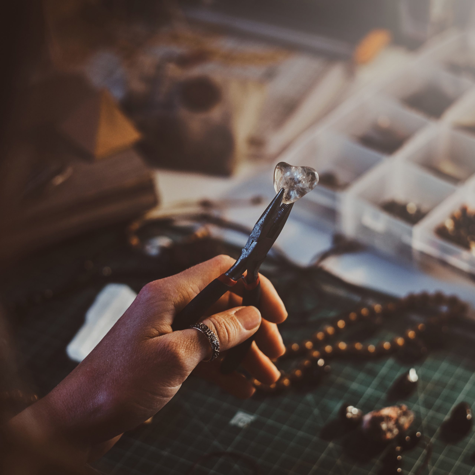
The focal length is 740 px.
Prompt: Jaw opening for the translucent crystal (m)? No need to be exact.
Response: 0.02 m.

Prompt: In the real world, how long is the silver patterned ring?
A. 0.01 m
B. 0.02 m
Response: B. 0.02 m

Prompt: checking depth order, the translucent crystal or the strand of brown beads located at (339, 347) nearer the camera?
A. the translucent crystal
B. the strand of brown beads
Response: A. the translucent crystal

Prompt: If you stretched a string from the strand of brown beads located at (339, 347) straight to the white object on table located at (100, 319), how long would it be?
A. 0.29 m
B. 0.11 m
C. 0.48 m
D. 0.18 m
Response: D. 0.18 m

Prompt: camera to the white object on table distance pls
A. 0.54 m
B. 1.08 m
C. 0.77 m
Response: A. 0.54 m

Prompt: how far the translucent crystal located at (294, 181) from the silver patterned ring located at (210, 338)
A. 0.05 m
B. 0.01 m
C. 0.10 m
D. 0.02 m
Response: C. 0.10 m

